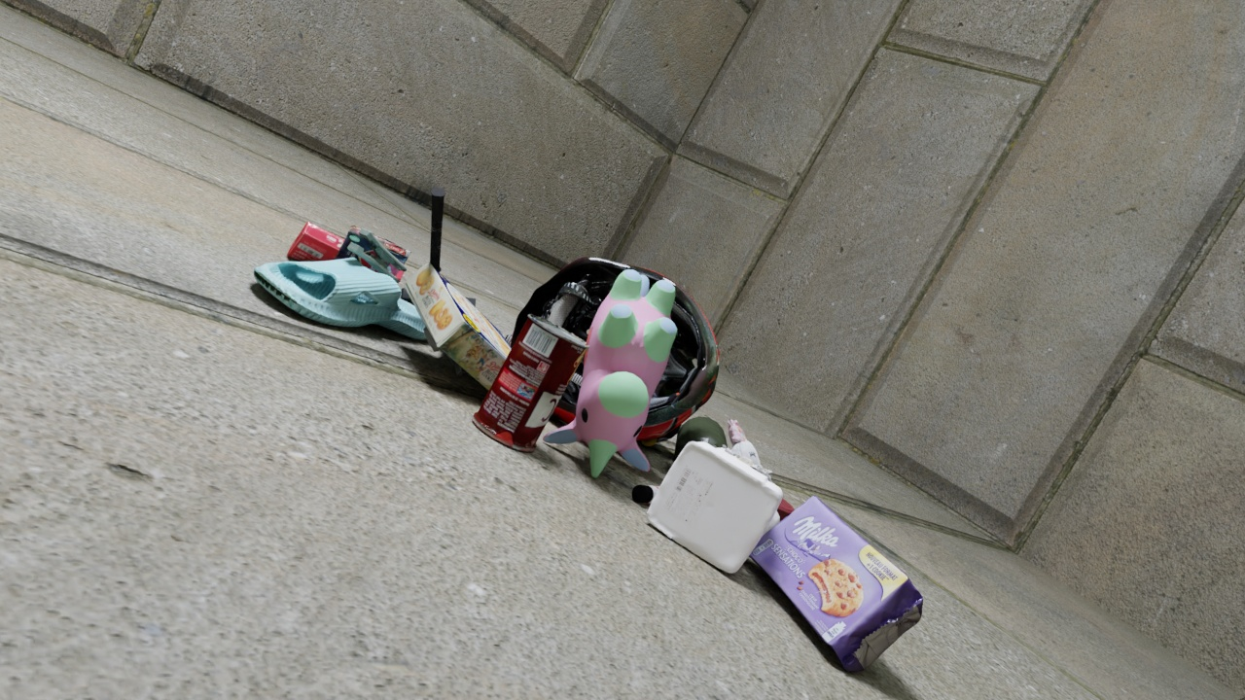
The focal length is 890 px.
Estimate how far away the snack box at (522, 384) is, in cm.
89.2
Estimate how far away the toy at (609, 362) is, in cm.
97.5
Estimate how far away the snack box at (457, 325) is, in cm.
100.8
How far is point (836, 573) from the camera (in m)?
0.824
